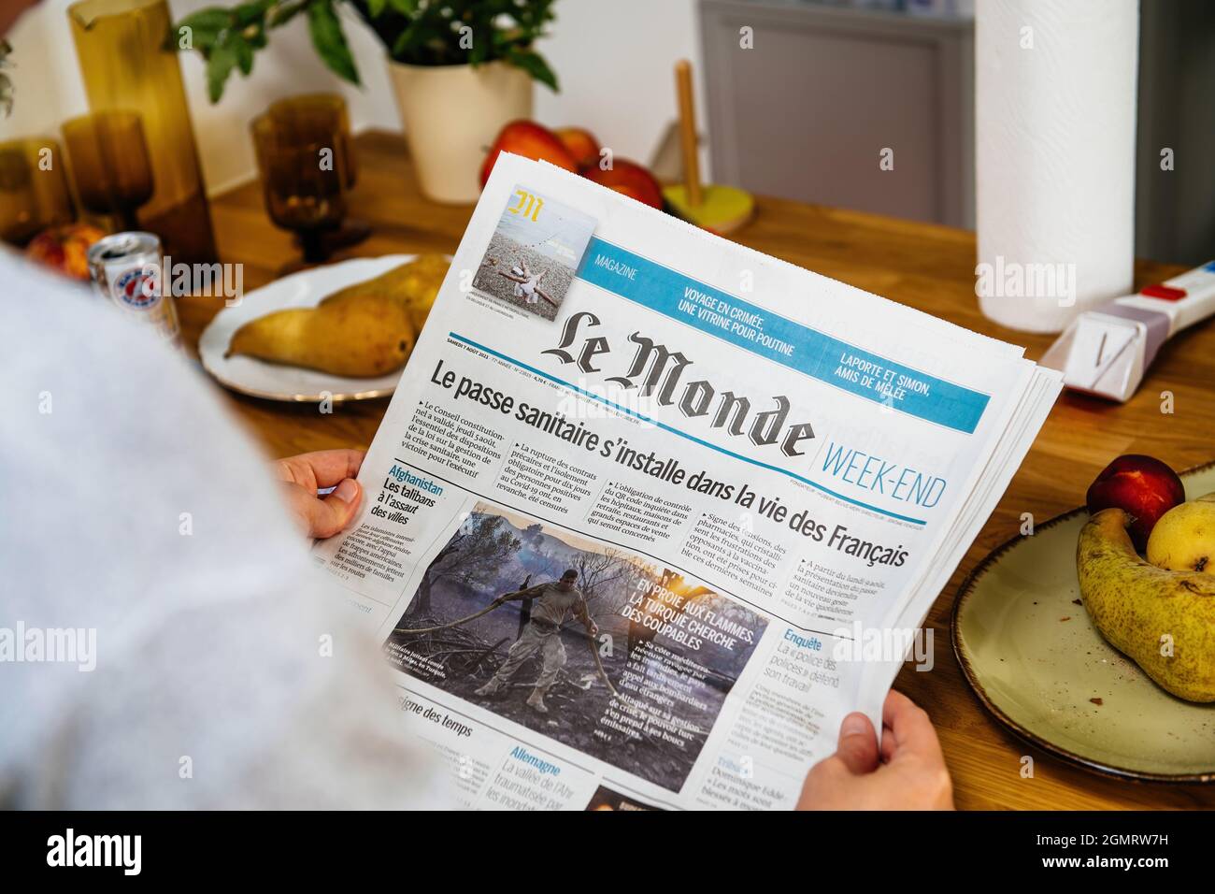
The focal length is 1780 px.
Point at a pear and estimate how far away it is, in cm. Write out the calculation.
Pixel: (332, 337)
Edge pixels: (230, 342), (412, 332)
Apparent size = sqrt((412 - 230)^2 + (342 - 332)^2) = 182 px
Real size ≈ 13.5 cm
Distance = focal length * real size / apparent size = 1780 * 13.5 / 182 = 132.0 cm
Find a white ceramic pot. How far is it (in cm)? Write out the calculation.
Pixel: (457, 121)
Edge pixels: (423, 193), (486, 62)
Apparent size = sqrt((486 - 423)^2 + (193 - 62)^2) = 145 px
Real size ≈ 13.0 cm
Distance = focal length * real size / apparent size = 1780 * 13.0 / 145 = 159.6 cm
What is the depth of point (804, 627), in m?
1.004
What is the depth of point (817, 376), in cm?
105.0
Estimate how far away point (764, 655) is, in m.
0.999
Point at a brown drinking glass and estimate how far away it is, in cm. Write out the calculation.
Pixel: (302, 177)
Edge pixels: (286, 112), (322, 260)
Apparent size = sqrt((322 - 286)^2 + (260 - 112)^2) = 152 px
Real size ≈ 12.9 cm
Distance = focal length * real size / apparent size = 1780 * 12.9 / 152 = 151.1 cm
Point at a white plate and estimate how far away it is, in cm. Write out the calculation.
Pixel: (283, 300)
Edge pixels: (213, 373), (414, 257)
Apparent size = sqrt((414 - 213)^2 + (373 - 257)^2) = 232 px
Real size ≈ 17.9 cm
Distance = focal length * real size / apparent size = 1780 * 17.9 / 232 = 137.3 cm
